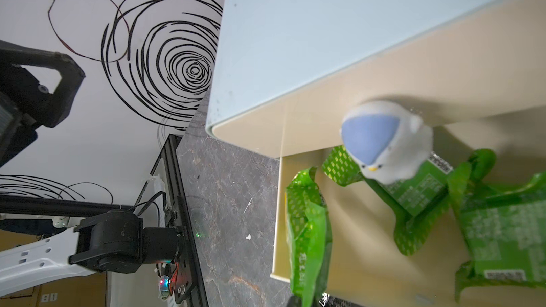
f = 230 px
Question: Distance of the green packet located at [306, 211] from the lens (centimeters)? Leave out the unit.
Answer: 10.6

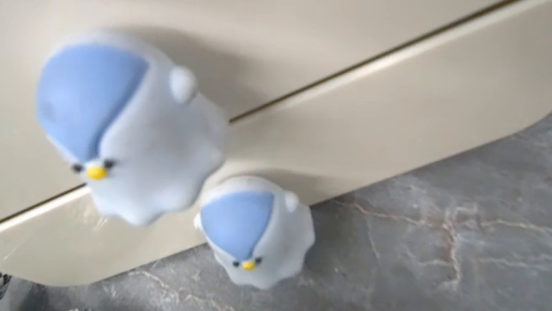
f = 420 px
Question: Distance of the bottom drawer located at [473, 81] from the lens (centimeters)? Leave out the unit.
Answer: 9.5

